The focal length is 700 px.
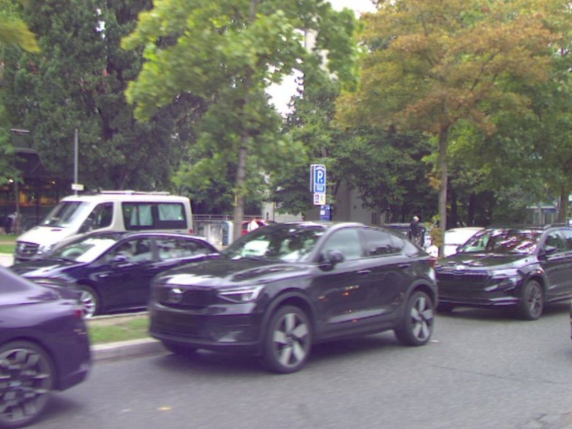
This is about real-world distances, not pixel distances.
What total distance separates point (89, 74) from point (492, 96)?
15051mm

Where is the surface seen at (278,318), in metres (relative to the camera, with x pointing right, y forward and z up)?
(-0.10, 7.33, -1.04)

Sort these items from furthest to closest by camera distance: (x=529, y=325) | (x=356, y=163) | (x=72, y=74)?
(x=356, y=163)
(x=72, y=74)
(x=529, y=325)

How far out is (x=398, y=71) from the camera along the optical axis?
16.0 m

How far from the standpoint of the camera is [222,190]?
1772 inches

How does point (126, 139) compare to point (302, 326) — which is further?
point (126, 139)

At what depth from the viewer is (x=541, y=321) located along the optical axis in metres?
11.8

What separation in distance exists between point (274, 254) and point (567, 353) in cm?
368

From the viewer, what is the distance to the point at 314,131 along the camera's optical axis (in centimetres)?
4190

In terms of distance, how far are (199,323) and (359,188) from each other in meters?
55.9

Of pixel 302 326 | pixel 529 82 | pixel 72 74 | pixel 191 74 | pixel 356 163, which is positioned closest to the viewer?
pixel 302 326

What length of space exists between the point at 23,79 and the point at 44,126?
2.08 m

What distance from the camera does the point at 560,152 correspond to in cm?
2040

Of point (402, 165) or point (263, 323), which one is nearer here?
point (263, 323)

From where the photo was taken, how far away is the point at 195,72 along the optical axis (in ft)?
33.8

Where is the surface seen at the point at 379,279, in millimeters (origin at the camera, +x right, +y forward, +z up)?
(1097, 8859, -767)

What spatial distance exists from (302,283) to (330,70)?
4.64 m

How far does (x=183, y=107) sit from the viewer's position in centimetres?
3058

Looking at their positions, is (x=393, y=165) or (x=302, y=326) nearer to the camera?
(x=302, y=326)

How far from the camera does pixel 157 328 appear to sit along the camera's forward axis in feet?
25.3

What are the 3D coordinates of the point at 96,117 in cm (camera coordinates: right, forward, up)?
(-760, 2739, 380)

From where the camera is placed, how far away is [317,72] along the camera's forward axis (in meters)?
11.3

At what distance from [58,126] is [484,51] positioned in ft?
56.0
